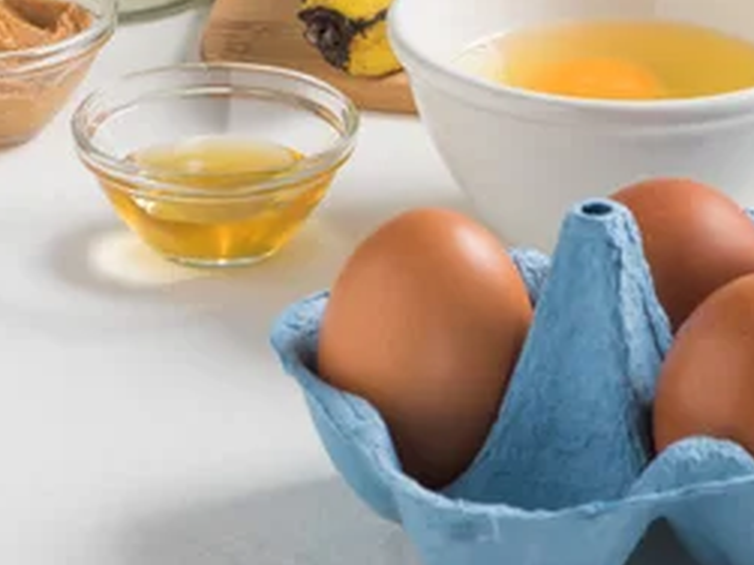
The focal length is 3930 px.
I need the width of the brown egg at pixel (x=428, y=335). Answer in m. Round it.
0.04 m
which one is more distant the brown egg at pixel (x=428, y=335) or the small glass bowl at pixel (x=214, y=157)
the small glass bowl
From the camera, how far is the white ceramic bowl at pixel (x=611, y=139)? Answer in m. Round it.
0.88 m
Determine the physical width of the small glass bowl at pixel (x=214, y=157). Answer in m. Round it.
0.06 m
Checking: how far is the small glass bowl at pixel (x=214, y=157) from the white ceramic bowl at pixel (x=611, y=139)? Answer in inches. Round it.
4 in
